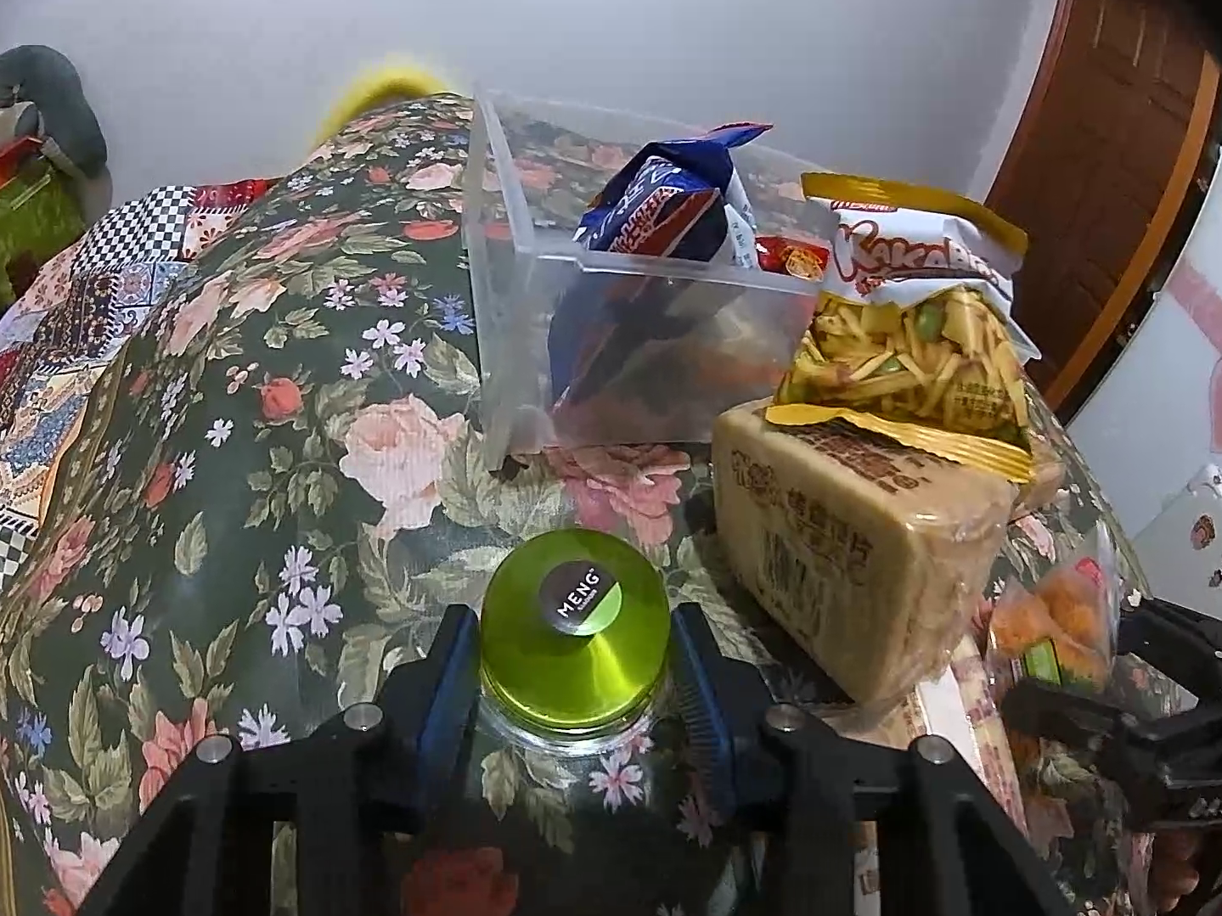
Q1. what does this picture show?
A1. it shows a gripper around a green-topped jar on a flowery cloth, with packaged snacks and a clear bin nearby.

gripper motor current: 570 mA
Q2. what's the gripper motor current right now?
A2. 570 mA

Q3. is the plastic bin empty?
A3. no, there are snack packets in it.

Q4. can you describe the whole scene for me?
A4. a black gripper is positioned around a jar with a shiny green lid on a dark floral cloth. behind it there's a clear plastic bin with a blue snack packet inside, and next to that a tan wrapped block with a kakabo snack bag on top. a plain wall and a brown door are in the background.

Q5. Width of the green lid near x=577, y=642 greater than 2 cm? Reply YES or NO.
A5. YES

